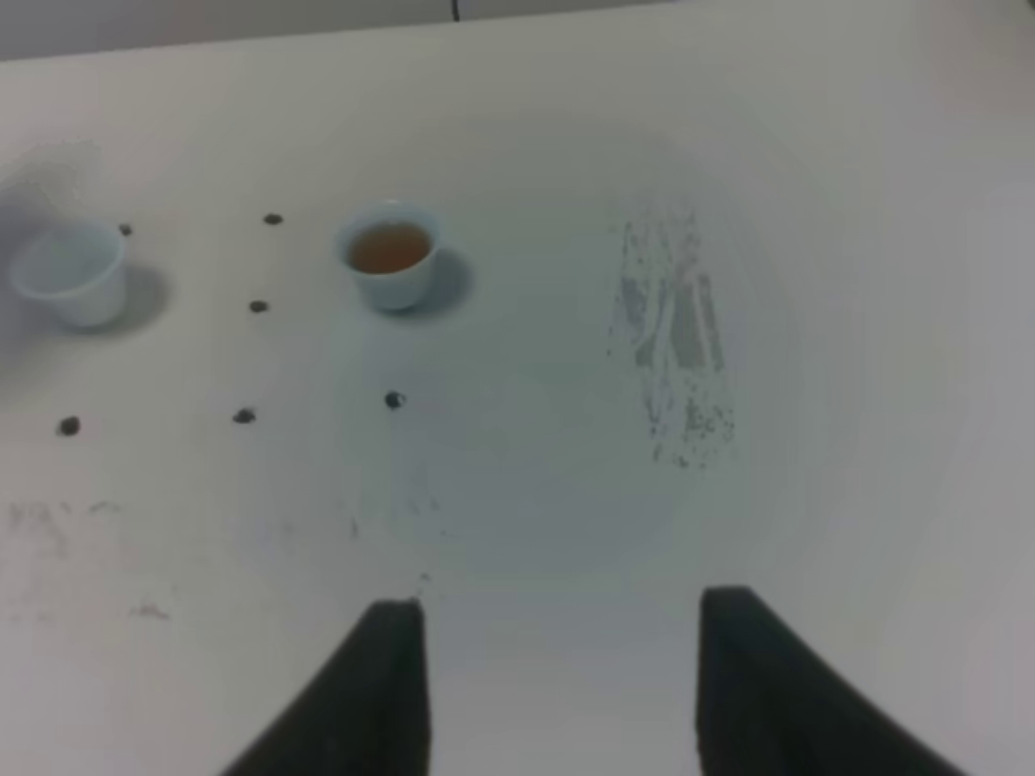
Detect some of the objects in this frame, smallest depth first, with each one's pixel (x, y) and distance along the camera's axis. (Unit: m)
white cup: [405, 290]; 0.485 m
white cup: [75, 269]; 0.502 m

